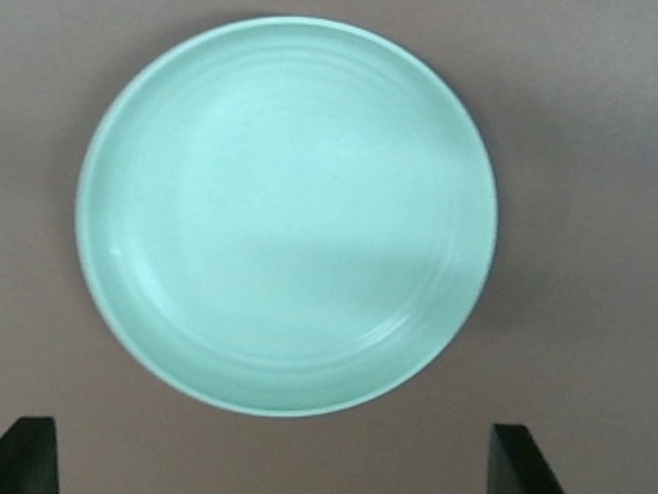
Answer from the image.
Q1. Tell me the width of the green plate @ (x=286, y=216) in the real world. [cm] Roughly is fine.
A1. Something like 20 cm.

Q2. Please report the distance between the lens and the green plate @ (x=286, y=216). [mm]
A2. Approximately 372 mm.

